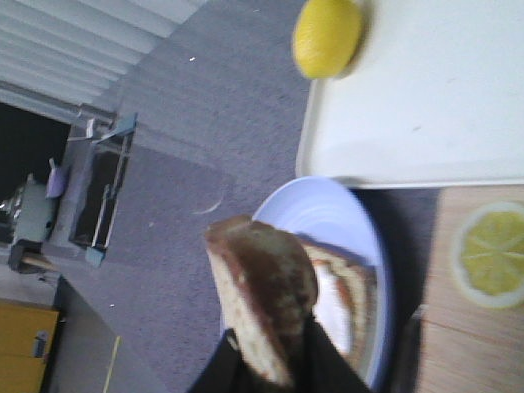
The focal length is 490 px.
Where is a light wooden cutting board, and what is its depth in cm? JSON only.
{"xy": [503, 390], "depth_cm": 24.7}
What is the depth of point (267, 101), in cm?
57.7
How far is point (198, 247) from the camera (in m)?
0.64
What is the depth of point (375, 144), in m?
0.39
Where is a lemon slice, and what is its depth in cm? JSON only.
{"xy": [503, 245], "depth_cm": 26.1}
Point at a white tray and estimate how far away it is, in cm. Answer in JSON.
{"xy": [461, 92], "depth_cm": 33.3}
